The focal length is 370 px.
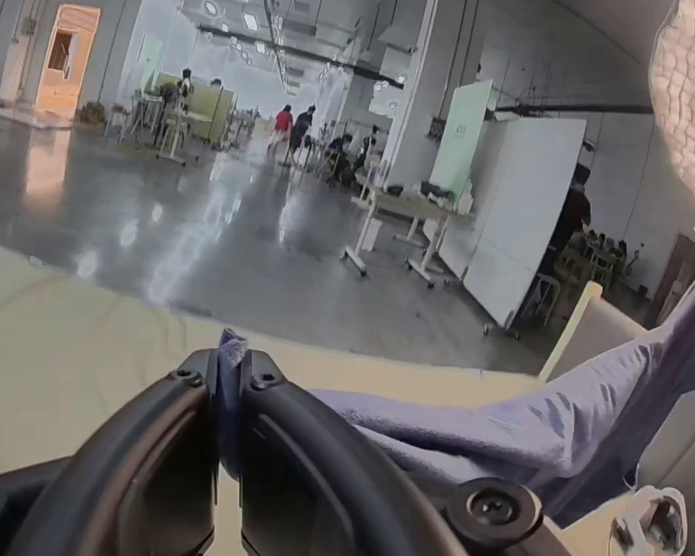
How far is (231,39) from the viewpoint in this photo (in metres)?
5.859

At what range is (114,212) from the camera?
2470 mm

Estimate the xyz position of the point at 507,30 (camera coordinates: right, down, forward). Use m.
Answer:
(3.361, -4.284, 5.670)

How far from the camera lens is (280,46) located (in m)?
6.013

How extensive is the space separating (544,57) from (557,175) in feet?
16.961

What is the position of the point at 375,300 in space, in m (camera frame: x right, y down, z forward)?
(0.208, 0.173, 2.821)

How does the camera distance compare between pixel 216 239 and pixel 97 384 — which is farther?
pixel 216 239

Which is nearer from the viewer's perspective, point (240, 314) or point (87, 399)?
point (87, 399)

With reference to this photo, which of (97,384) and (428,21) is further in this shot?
(428,21)

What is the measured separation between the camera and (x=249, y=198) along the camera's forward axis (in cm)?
432.0

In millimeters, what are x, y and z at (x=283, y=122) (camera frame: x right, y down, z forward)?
(-1109, -2880, 6410)

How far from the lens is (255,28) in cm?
595.1

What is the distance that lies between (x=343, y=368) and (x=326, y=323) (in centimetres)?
124.6

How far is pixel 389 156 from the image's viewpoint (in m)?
6.156

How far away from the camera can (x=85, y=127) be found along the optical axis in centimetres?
466.7

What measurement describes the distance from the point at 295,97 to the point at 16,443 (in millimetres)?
7195

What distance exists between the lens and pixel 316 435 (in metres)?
0.075

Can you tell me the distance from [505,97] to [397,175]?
275.2 cm

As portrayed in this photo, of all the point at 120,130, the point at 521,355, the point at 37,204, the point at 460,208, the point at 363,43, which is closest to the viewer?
the point at 37,204

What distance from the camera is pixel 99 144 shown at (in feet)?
13.719

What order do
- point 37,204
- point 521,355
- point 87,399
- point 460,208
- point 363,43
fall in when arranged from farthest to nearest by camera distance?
point 363,43 > point 460,208 > point 521,355 > point 37,204 > point 87,399

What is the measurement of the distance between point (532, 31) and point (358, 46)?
359.2 centimetres

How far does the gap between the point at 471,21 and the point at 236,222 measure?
5214 mm
